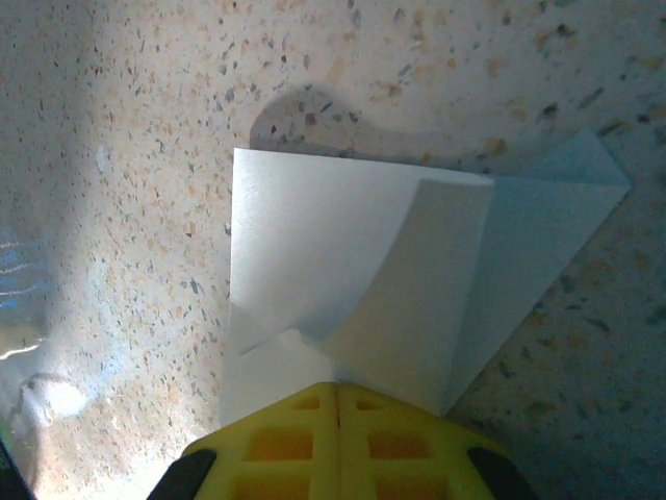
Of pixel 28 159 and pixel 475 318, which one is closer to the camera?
pixel 475 318

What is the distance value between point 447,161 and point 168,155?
92mm

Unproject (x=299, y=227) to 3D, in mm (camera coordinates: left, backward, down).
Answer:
(8, -93, -6)

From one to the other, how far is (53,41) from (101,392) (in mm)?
157

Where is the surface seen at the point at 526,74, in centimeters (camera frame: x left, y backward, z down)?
(-2.9, -6.1, -2.7)

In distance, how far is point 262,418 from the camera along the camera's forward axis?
74 mm

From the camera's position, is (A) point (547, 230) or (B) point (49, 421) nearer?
(A) point (547, 230)

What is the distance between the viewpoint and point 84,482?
0.753 ft

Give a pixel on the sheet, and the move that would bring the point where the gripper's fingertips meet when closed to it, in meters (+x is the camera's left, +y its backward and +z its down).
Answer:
(312,250), offset (0.006, 0.002, -0.035)

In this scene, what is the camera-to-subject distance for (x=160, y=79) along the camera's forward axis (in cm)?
12.3

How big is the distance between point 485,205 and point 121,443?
19.6 cm

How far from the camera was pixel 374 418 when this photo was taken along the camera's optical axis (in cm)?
7.4

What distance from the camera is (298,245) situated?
0.09 m

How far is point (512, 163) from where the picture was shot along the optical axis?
2.53 inches

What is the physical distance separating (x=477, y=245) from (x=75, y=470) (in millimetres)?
276

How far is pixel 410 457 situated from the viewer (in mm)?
72

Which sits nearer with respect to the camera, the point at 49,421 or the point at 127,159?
the point at 127,159

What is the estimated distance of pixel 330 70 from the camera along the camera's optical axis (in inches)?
3.29
